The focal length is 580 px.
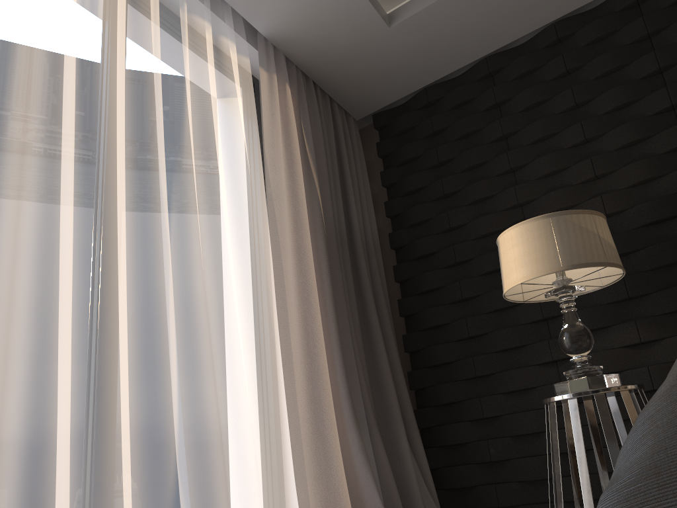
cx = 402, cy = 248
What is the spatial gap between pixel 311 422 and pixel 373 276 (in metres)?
1.04

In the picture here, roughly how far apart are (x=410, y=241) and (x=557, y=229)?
1.31m

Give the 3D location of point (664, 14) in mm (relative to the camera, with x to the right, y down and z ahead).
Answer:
(1235, -1097, 2735)

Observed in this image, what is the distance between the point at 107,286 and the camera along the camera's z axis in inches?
64.8

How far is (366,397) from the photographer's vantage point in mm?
2673

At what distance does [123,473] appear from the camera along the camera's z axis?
1.53m

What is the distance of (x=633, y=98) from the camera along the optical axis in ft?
8.94

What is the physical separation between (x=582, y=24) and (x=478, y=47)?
0.54m

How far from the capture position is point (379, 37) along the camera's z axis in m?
2.98

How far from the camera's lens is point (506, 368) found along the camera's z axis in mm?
2830

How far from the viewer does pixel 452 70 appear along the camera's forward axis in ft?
10.9

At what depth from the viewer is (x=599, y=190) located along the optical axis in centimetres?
277

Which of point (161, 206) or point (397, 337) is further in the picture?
point (397, 337)

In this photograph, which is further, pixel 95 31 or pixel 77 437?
pixel 95 31

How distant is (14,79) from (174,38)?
80 cm

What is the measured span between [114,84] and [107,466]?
115 centimetres

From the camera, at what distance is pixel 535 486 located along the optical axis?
2.64m

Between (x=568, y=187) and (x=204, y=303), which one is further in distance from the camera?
(x=568, y=187)

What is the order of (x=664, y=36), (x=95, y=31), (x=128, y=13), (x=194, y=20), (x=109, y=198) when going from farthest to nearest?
(x=664, y=36)
(x=194, y=20)
(x=128, y=13)
(x=95, y=31)
(x=109, y=198)

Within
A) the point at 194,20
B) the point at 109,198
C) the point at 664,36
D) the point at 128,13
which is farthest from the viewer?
the point at 664,36

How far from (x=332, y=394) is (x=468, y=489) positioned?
2.85 feet

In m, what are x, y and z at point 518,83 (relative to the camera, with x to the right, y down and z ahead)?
(0.62, -0.89, 3.12)

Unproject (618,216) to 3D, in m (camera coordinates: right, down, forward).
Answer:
(1.00, -0.15, 2.68)
